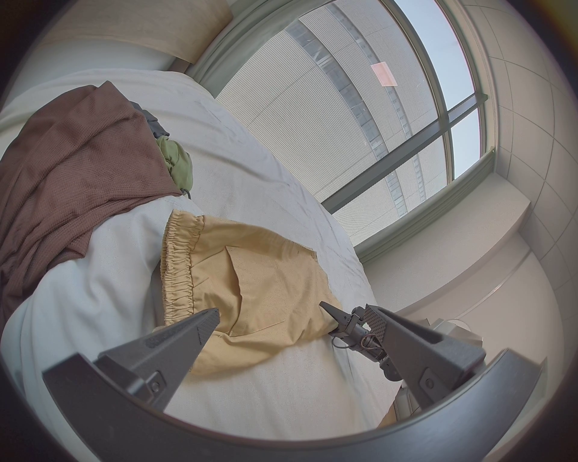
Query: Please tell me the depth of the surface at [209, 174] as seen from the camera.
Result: 34.0 cm
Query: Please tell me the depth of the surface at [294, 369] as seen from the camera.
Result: 22.0 cm
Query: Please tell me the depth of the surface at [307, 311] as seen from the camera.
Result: 28.5 cm
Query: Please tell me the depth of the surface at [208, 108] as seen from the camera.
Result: 55.4 cm
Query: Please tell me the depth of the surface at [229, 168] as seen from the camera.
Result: 42.1 cm
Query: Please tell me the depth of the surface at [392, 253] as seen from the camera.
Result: 185.8 cm
